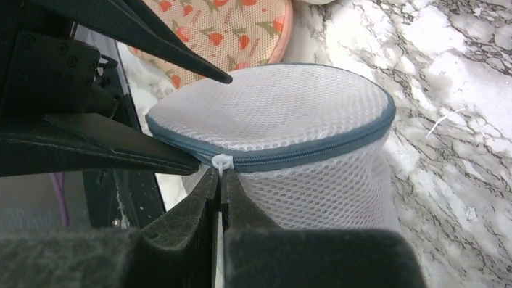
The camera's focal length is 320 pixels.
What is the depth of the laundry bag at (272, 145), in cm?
16.5
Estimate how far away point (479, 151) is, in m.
0.261
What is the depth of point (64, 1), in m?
0.110
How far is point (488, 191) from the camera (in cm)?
24.9
